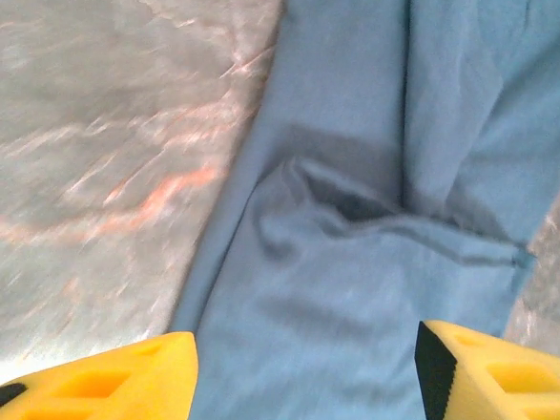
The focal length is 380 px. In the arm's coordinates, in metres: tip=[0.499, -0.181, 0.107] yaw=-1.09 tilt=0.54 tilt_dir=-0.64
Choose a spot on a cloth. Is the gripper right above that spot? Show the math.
Cloth: pixel (431, 101)
Going straight down, the gripper lands at: (213, 242)
Gap right in the picture ≈ 0.113 m
Gap up in the picture ≈ 0.062 m
Picture right, in the arm's axes = (cos(yaw), sin(yaw)) = (cos(-1.09), sin(-1.09)) = (0.462, -0.887)
Picture up, in the arm's axes = (-sin(yaw), cos(yaw)) = (0.887, 0.462)
Move = gap right × picture right + gap up × picture up = 0.113 × (0.462, -0.887) + 0.062 × (0.887, 0.462) = (0.107, -0.072) m
Target = tip + move = (0.499, -0.181) + (0.107, -0.072) = (0.606, -0.253) m
Distance to move = √(0.107² + (-0.072)²) = 0.129 m
Lined up (within 0.02 m)? 0.129 ≥ 0.02, so no
